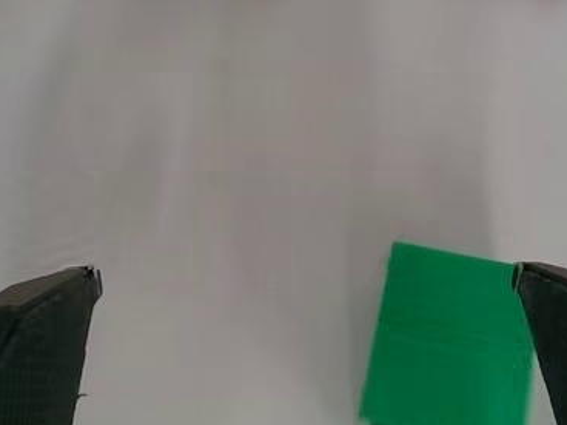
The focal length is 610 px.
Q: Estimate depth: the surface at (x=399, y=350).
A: approximately 12.7 centimetres
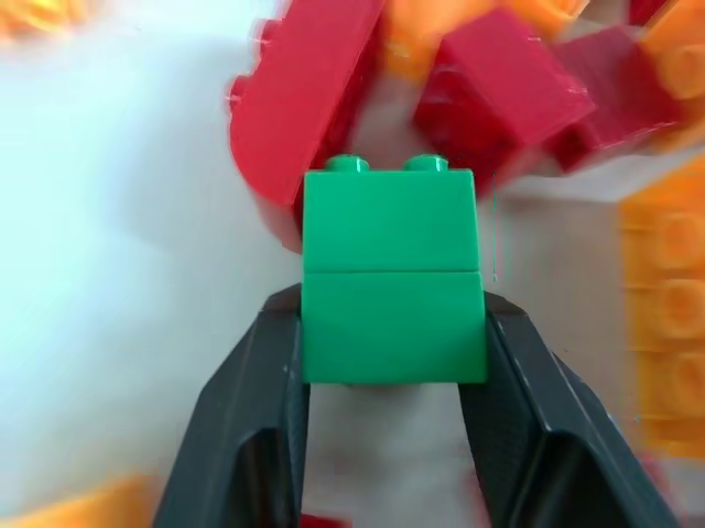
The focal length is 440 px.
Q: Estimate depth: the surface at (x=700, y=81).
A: approximately 10.2 centimetres
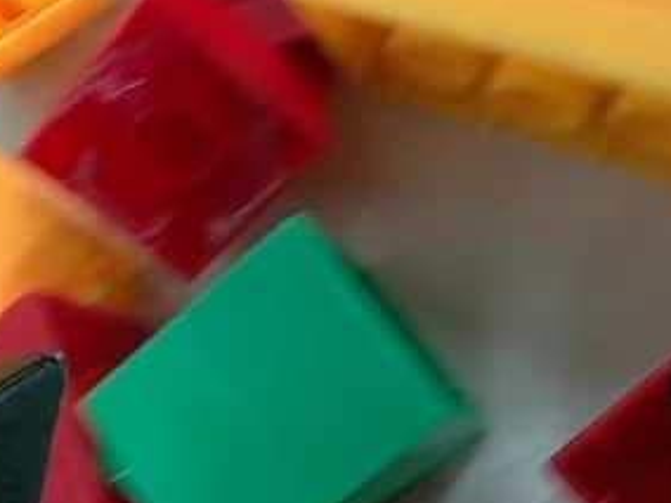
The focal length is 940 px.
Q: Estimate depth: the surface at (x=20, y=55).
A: approximately 15.1 centimetres
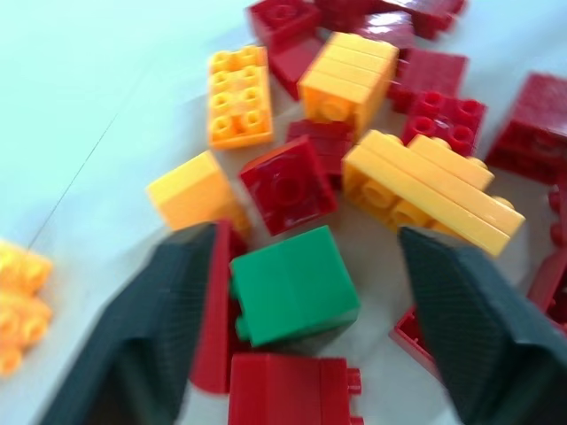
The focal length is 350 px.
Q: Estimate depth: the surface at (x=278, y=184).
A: approximately 13.7 centimetres
